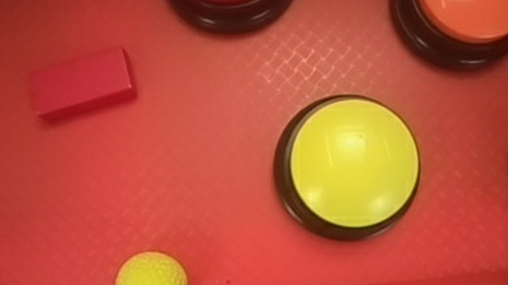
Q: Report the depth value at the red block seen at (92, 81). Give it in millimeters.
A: About 279 millimeters
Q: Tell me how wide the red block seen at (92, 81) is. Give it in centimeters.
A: About 3.1 centimeters
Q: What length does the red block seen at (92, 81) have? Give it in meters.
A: About 0.060 meters
